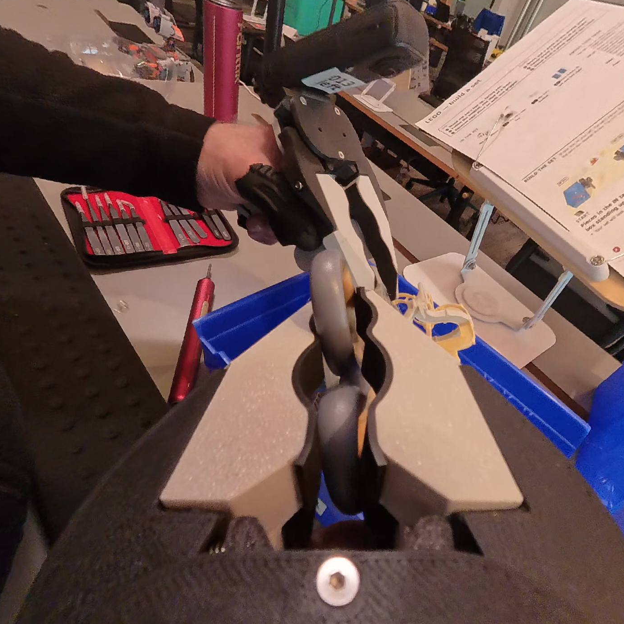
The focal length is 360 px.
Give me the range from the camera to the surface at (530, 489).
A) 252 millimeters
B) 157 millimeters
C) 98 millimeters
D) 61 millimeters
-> D
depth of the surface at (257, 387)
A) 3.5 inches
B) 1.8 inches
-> A
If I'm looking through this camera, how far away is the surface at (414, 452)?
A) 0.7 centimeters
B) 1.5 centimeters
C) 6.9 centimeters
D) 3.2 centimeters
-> C
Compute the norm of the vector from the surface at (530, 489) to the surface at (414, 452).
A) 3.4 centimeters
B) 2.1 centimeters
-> B
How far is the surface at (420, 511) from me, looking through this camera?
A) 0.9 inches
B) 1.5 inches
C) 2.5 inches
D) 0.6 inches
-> C
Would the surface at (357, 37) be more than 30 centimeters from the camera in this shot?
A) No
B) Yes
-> A
